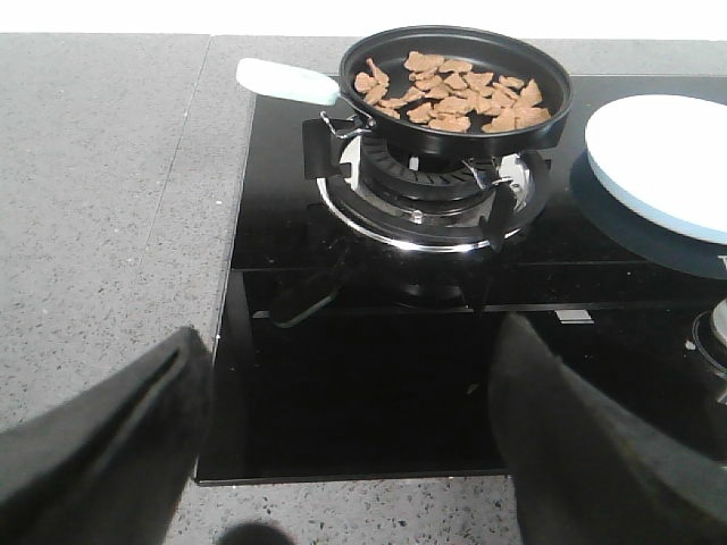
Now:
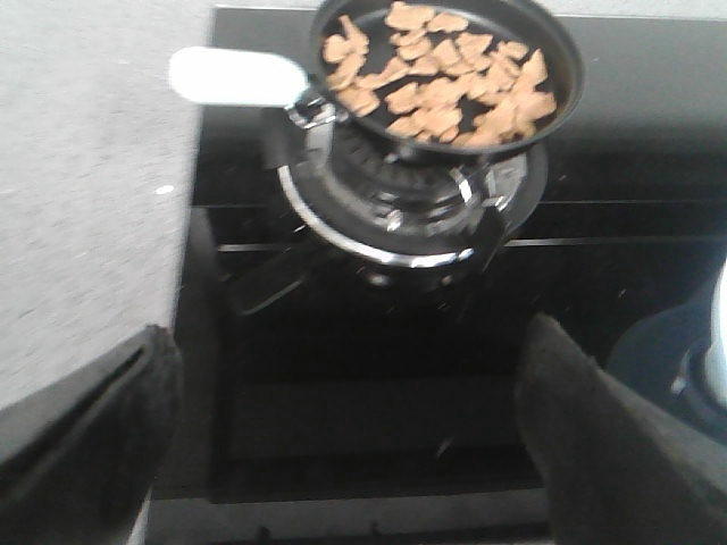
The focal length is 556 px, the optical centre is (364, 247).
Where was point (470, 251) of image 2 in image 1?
[487, 242]
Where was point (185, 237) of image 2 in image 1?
[235, 236]
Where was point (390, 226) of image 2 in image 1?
[415, 221]
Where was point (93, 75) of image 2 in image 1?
[159, 124]
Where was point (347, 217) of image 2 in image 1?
[375, 214]
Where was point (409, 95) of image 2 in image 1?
[425, 111]
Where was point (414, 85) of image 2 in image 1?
[429, 104]
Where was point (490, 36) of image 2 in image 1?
[491, 74]
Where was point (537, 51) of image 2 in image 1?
[532, 81]
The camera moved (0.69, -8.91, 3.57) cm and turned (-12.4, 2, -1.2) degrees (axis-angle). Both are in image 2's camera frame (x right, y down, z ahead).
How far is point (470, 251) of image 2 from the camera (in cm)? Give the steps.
In image 1: (487, 242)
Lens distortion: small
Without the rotation = (487, 242) rotated by (12.4, -2, 1.2) degrees = (471, 122)
Parallax in y = 122 - 251 = -129 px
Pixels from centre = 122 - 247 = -125 px
Depth = (focal length × move down - pixels from centre × move ahead) / parallax = (556 × (-8.91) - (-125) × 3.57) / (-129) = (-4953.96 - (-446.25)) / (-129) = -4507.71 / (-129) = 34.9 cm
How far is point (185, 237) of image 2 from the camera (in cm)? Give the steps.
In image 1: (235, 236)
Lens distortion: small
Without the rotation = (235, 236) rotated by (12.4, -2, 1.2) degrees = (212, 109)
Parallax in y = 109 - 237 = -128 px
Pixels from centre = 109 - 247 = -138 px
Depth = (focal length × move down - pixels from centre × move ahead) / parallax = (556 × (-8.91) - (-138) × 3.57) / (-128) = (-4953.96 - (-492.66)) / (-128) = -4461.3 / (-128) = 34.9 cm
